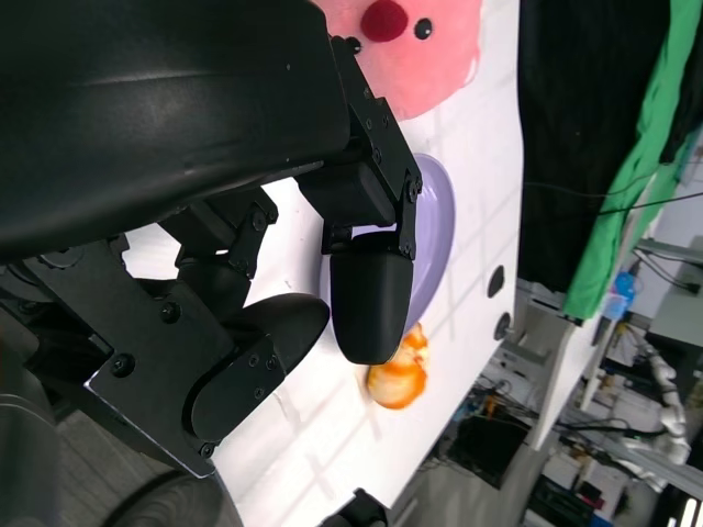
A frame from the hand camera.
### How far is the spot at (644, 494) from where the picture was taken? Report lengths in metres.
5.341 m.

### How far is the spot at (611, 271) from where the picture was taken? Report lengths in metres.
0.982 m.

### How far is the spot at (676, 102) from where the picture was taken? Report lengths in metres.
0.896 m.

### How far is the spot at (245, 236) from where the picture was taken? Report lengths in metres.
0.119 m.

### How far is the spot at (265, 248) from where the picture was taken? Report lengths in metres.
0.315 m.

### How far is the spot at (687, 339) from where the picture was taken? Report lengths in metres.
1.216 m.

